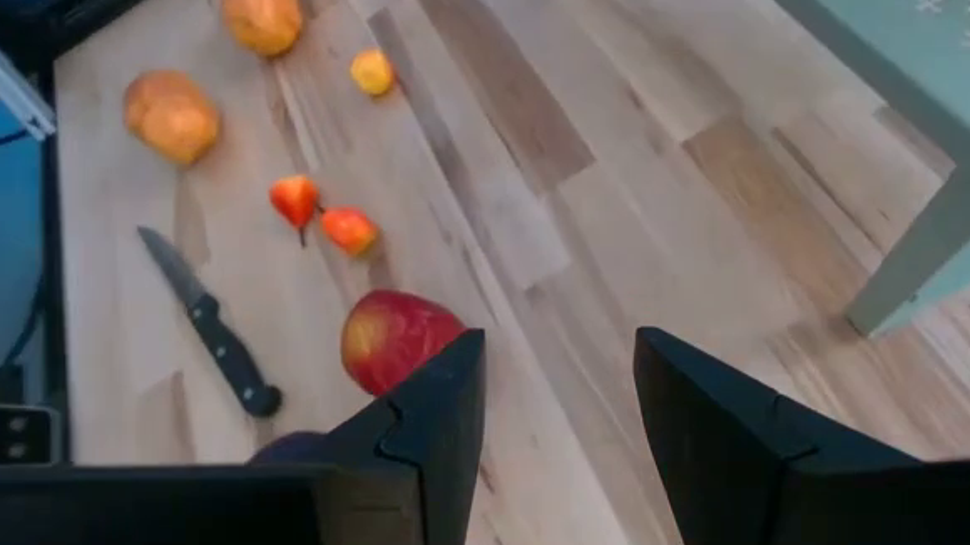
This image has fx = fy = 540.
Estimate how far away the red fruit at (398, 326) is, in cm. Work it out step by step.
Physical size: about 5.2 cm
Endpoints: (346, 368), (430, 301)
Size in the image = sqrt((430 - 346)^2 + (368 - 301)^2) = 107 px
Distance from the camera = focal length * physical size / size in the image = 540 * 5.2 / 107 = 26.2 cm
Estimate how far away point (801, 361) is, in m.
0.26
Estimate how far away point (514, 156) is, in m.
0.35
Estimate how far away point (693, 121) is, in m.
0.32
